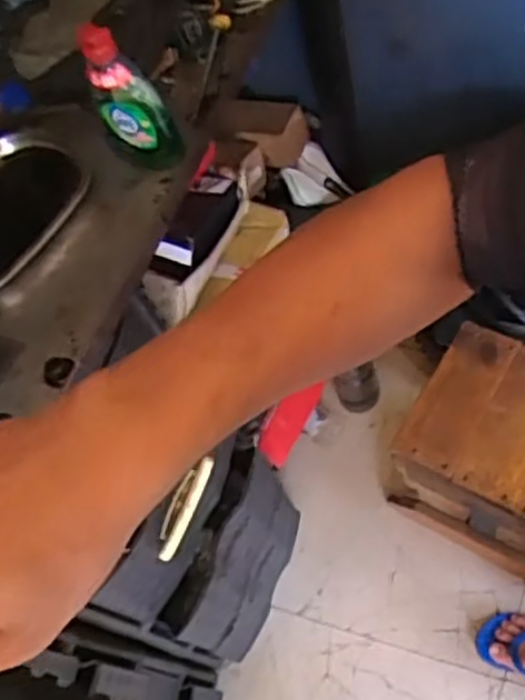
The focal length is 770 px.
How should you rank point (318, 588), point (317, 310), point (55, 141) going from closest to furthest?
point (317, 310), point (55, 141), point (318, 588)

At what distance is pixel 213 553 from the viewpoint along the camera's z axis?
1.176 meters

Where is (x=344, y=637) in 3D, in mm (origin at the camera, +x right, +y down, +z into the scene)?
(157, 544, 1433)

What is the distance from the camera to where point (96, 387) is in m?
0.335

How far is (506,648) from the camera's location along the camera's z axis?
1311 mm

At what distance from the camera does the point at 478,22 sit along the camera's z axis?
1.130 m

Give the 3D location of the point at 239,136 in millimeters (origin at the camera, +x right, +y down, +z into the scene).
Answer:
(-31, -371, 1393)

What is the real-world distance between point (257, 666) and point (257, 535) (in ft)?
1.033

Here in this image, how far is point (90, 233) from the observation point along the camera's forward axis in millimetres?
866

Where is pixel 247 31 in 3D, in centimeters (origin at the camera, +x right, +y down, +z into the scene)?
(-1.1, -37.6, 94.9)

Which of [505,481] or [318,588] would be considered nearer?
[505,481]

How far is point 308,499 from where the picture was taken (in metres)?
1.527

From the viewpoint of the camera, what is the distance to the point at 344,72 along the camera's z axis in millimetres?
1269

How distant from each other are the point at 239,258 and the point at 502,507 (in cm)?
56.9

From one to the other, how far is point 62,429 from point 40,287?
0.561 metres

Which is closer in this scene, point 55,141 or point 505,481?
point 55,141

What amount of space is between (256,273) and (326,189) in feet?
3.797

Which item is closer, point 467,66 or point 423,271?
point 423,271

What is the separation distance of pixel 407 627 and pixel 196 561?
0.488 meters

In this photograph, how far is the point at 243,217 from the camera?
1.285 m

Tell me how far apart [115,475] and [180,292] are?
31.23 inches

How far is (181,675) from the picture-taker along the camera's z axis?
4.134 feet

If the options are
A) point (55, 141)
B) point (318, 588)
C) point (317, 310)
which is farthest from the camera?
point (318, 588)
